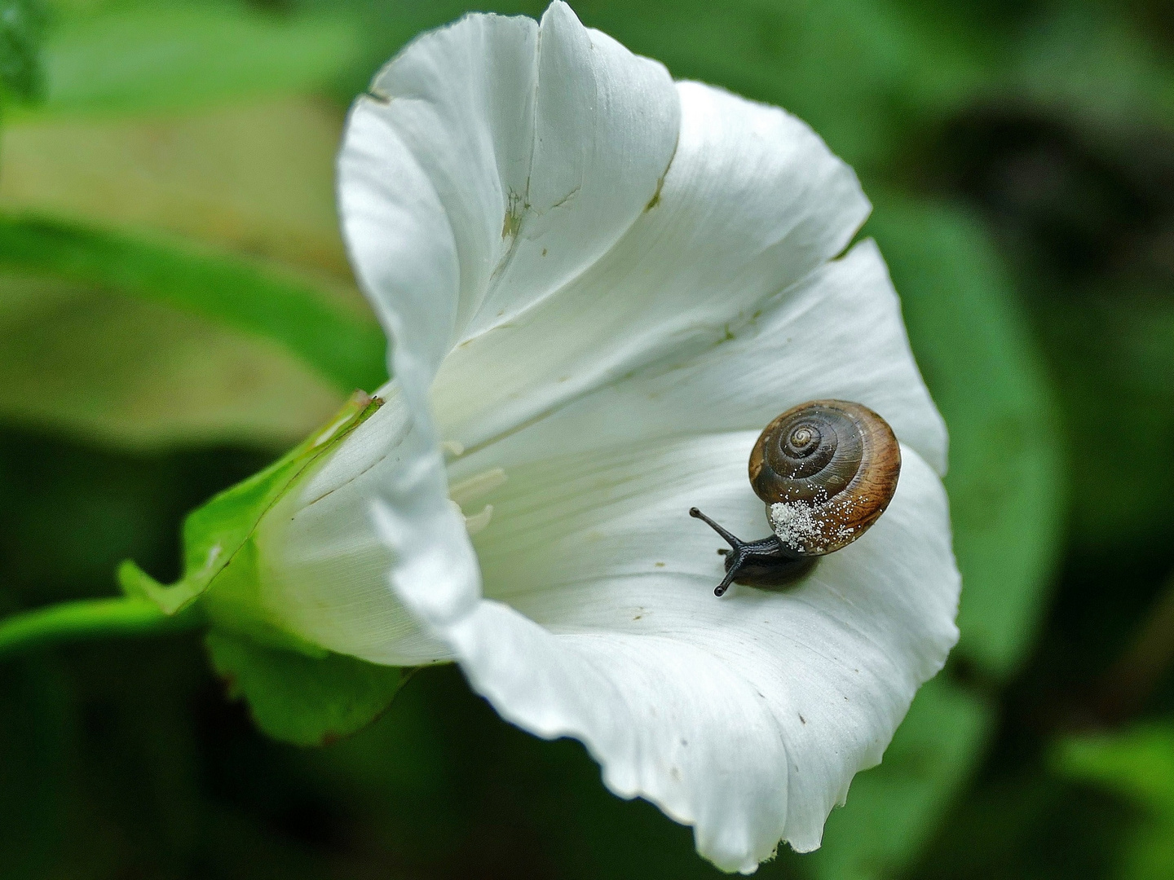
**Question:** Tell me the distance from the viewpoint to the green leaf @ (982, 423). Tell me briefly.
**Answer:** 0.192 metres from the camera.

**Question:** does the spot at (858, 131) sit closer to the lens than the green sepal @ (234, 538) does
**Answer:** no

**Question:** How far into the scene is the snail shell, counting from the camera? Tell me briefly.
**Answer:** Approximately 0.125 metres.

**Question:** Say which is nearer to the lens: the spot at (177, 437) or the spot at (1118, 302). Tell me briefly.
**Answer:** The spot at (177, 437), I think.

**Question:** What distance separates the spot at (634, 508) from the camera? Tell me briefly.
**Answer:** About 0.142 metres.

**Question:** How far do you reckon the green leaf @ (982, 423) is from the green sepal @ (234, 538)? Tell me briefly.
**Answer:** About 0.101 metres apart.

